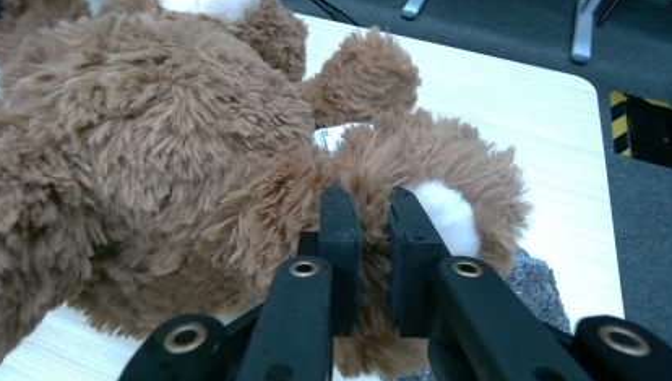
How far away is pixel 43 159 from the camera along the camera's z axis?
96 millimetres

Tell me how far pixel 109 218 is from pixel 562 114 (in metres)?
0.433

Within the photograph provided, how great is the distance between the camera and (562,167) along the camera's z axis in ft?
1.126

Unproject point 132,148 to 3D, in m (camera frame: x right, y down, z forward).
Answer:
(-0.073, -0.015, 0.125)

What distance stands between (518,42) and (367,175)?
5.821 feet

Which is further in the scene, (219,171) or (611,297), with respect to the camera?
(611,297)

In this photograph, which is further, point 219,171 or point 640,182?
point 640,182

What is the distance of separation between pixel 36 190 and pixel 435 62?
423 mm

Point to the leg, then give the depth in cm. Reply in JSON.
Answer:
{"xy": [372, 214], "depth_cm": 9.7}

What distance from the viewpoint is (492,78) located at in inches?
16.43

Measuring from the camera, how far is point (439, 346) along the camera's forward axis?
0.072 m

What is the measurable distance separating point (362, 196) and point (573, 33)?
198.6 centimetres

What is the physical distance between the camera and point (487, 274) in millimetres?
69

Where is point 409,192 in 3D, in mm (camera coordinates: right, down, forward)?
(21, 0, 102)

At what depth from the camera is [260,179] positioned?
0.387ft

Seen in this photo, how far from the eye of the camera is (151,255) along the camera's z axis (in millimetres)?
135

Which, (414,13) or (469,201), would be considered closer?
(469,201)

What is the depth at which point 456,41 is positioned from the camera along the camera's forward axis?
1.540 meters
